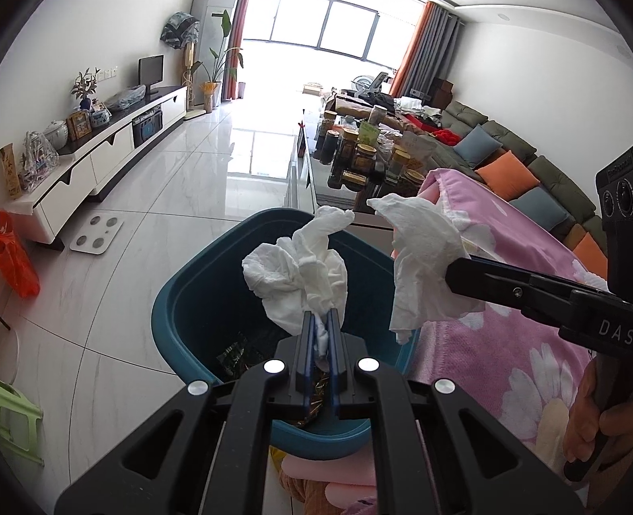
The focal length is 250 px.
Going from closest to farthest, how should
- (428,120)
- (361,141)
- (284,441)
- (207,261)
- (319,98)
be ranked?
(284,441) → (207,261) → (361,141) → (428,120) → (319,98)

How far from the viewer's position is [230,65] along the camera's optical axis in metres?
2.213

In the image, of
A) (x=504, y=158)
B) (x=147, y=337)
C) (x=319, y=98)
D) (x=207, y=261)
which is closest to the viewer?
(x=207, y=261)

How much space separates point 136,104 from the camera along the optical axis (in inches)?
47.22

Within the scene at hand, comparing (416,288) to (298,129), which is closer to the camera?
(416,288)

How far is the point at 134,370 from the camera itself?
22.74 inches

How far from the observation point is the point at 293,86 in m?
3.540

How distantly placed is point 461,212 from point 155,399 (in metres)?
0.871

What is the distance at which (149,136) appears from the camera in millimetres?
1377

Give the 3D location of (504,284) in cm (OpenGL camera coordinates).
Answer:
(9.4, -1.4, -9.8)

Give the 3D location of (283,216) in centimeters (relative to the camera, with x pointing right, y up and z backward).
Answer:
(-3.4, 4.2, -24.8)

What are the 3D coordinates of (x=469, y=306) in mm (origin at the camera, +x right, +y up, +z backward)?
(82, -27, -113)

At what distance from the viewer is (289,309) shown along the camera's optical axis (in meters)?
0.142

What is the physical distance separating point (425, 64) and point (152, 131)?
324.2cm

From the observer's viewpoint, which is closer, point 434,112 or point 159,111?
point 159,111

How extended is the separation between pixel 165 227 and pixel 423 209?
1.219m

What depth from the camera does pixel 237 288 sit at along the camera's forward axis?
25.4 centimetres

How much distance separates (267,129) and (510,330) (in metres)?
2.486

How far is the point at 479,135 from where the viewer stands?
159.0 cm

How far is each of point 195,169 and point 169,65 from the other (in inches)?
60.61

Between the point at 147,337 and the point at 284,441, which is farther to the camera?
the point at 147,337

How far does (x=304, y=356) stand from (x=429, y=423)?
0.175 ft

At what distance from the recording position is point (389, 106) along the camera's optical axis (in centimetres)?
221.5
